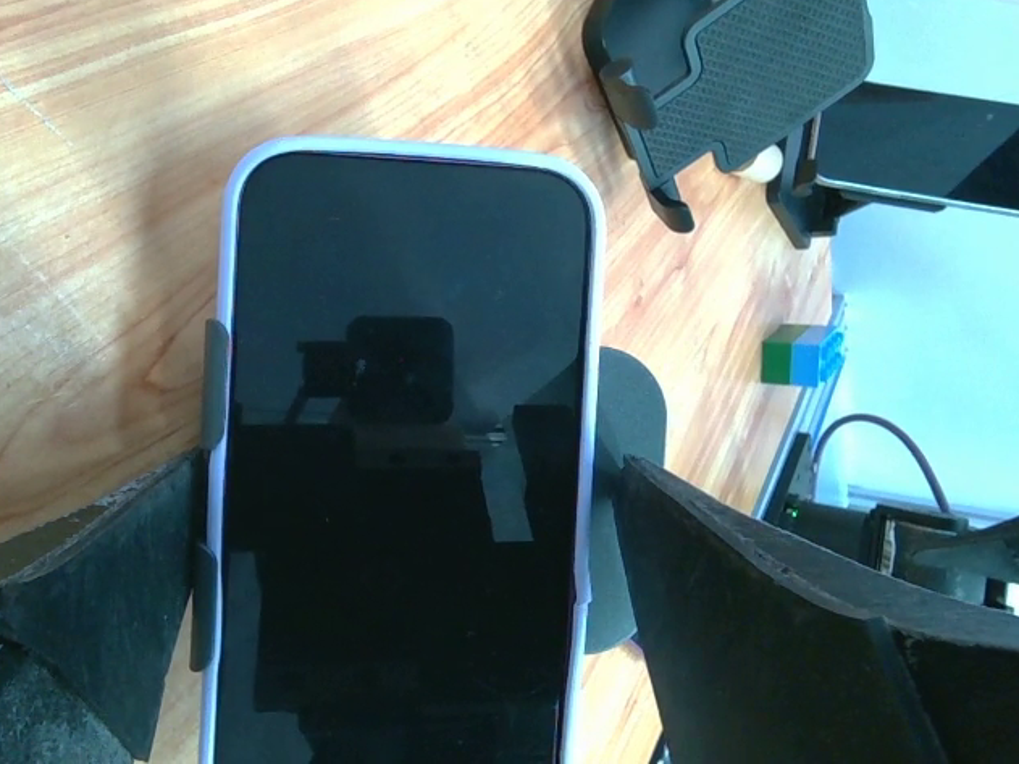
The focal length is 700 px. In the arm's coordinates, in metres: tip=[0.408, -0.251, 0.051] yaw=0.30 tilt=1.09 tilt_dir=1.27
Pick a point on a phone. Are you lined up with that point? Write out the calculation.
Phone: pixel (407, 296)
Where the gripper would land if lowered straight down: (411, 464)
Offset right in the image ~ -0.011 m
Offset up in the image ~ 0.036 m
Image right, in the arm's axes = (cos(yaw), sin(yaw)) = (cos(0.30), sin(0.30)) = (0.955, 0.296)
Image up, in the arm's axes = (-sin(yaw), cos(yaw)) = (-0.296, 0.955)
Move = offset right * image right + offset up * image up = -0.011 * (0.955, 0.296) + 0.036 * (-0.296, 0.955) = (-0.021, 0.031) m
Goal = tip + move = (0.408, -0.251) + (-0.021, 0.031) = (0.387, -0.220) m
Distance to move = sqrt((-0.021)**2 + 0.031**2) = 0.037 m
Lined up (within 0.02 m)? 0.037 >= 0.02, so no
